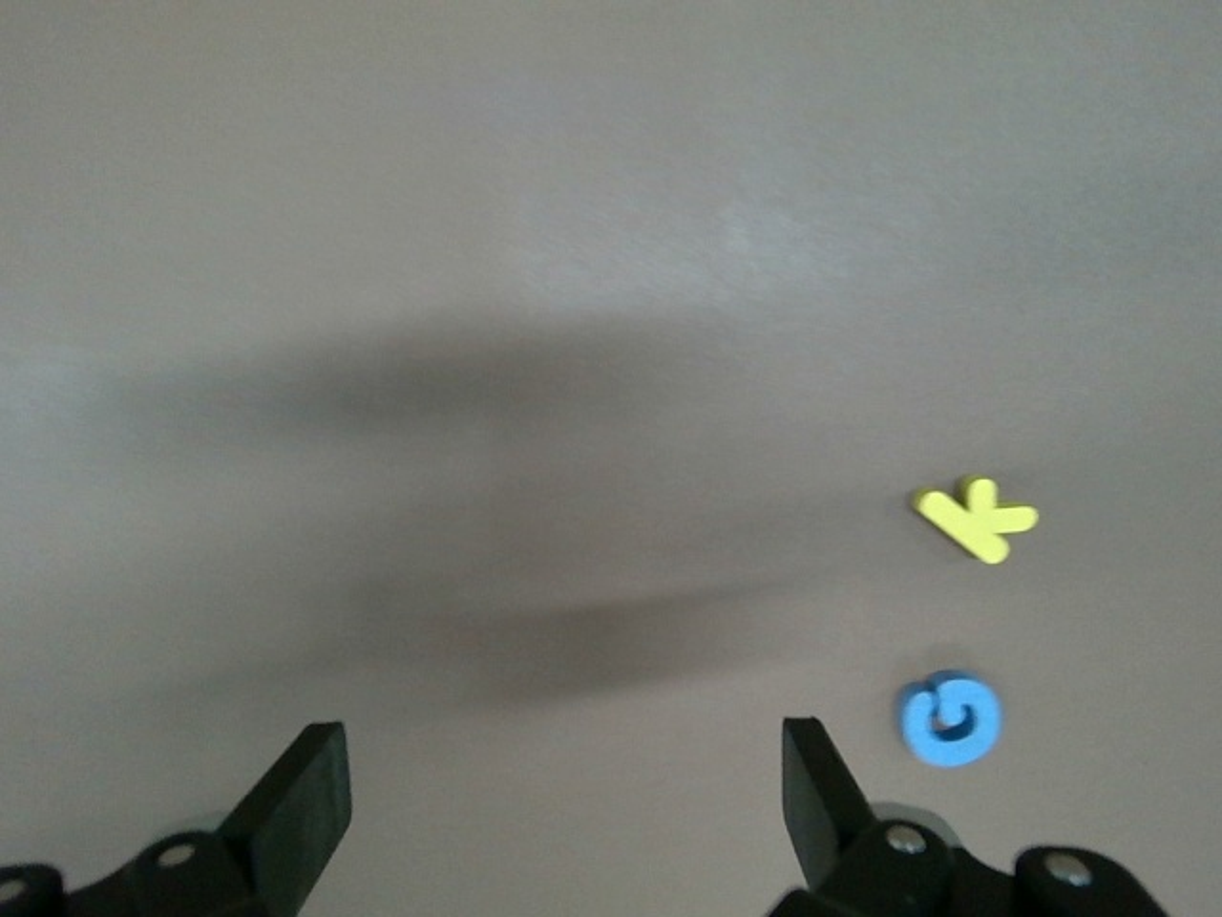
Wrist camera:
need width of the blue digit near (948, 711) Maybe 3.4 cm.
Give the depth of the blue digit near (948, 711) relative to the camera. Maybe 24.2 cm.
